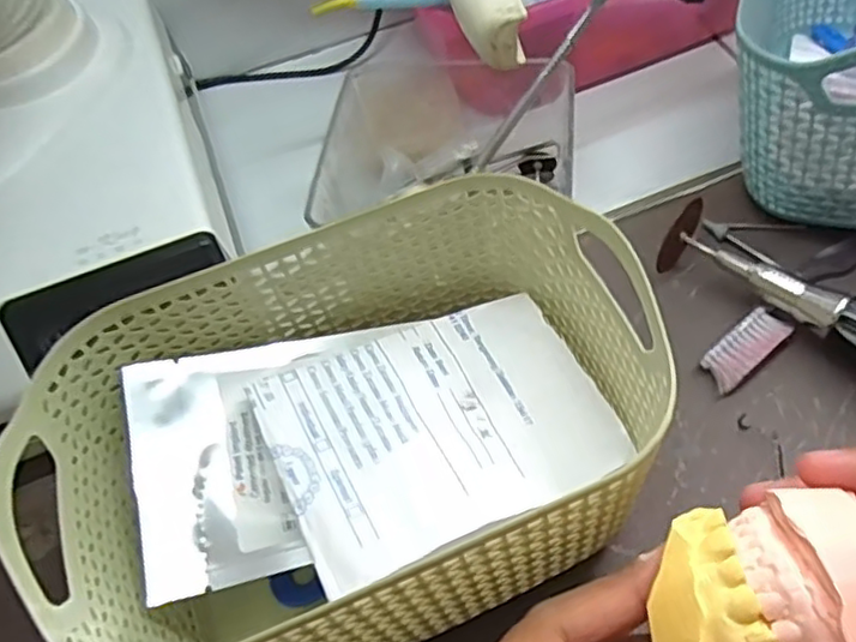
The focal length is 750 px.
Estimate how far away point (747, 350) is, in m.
0.28
